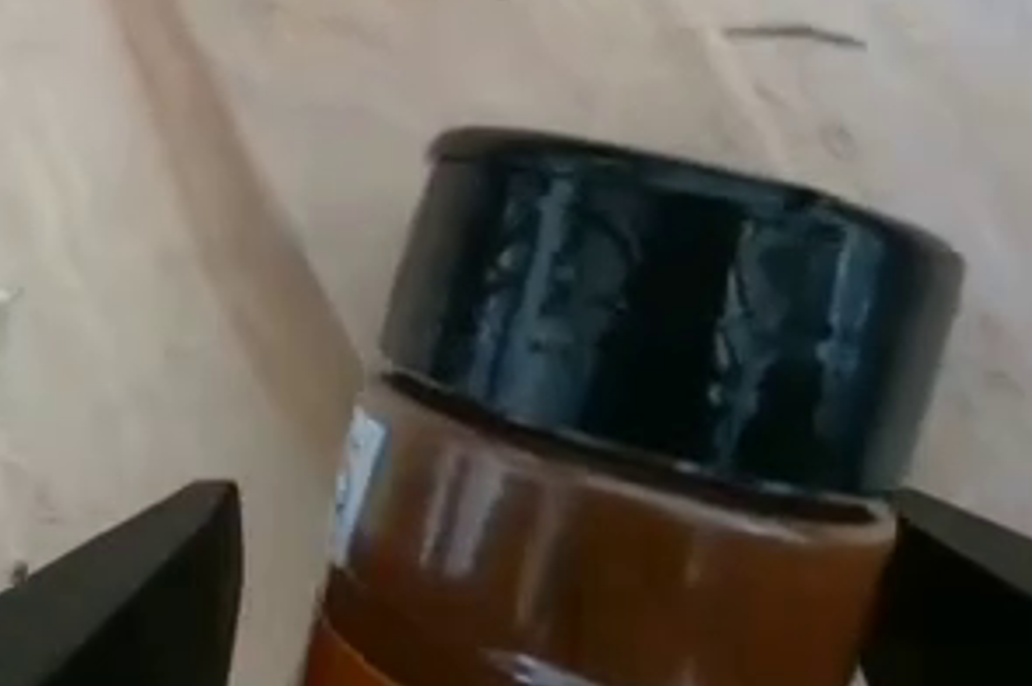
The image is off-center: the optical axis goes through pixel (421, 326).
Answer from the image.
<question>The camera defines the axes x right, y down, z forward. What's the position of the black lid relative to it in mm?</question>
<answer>(16, -1, 76)</answer>
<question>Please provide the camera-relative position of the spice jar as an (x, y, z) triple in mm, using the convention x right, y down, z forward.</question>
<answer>(14, 7, 76)</answer>
